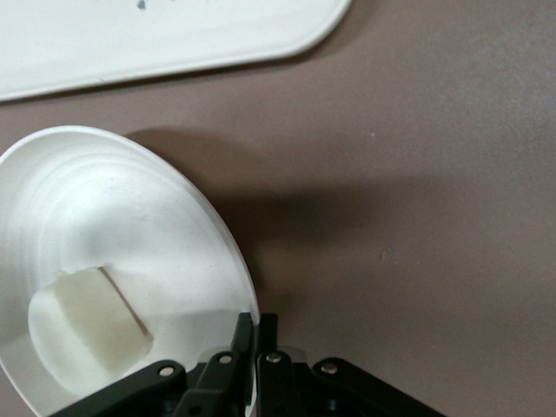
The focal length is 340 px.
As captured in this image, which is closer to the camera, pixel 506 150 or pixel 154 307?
pixel 506 150

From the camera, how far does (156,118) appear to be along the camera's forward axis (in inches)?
7.08

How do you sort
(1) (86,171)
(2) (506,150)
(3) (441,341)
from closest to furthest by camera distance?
(2) (506,150) → (3) (441,341) → (1) (86,171)

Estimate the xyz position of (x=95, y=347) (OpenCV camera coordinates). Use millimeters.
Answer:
(-96, 72, 173)

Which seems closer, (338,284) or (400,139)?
(400,139)

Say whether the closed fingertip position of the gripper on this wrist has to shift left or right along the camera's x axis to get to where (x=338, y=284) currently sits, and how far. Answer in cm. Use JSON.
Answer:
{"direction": "right", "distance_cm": 3.8}

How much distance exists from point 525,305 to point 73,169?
0.220 m

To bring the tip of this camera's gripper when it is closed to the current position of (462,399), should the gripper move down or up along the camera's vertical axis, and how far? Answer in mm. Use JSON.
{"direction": "down", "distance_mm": 23}

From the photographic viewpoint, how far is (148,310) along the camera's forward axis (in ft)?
0.641

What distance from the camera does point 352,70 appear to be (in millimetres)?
140

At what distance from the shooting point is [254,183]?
0.165 meters

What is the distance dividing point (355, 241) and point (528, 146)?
2.94 inches

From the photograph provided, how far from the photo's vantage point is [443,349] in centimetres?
14.5

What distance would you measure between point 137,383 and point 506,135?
0.153 m

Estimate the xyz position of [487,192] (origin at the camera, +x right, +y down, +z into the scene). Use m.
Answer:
(0.080, -0.007, 0.129)

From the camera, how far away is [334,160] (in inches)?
5.87

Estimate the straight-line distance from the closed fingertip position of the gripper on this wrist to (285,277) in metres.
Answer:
0.030

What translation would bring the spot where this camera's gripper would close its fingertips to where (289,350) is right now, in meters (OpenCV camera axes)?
(0.016, 0.013, 0.010)

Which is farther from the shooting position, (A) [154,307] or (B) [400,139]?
(A) [154,307]

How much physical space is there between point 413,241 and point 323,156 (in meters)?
0.053

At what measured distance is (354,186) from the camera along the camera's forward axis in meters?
0.148

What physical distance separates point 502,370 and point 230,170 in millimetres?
149

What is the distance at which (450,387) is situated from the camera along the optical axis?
0.147m

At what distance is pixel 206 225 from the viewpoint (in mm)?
167

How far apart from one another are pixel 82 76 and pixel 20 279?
127 millimetres

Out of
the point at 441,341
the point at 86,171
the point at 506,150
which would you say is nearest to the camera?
the point at 506,150

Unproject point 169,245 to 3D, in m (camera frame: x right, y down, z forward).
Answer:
(-0.059, 0.019, 0.180)
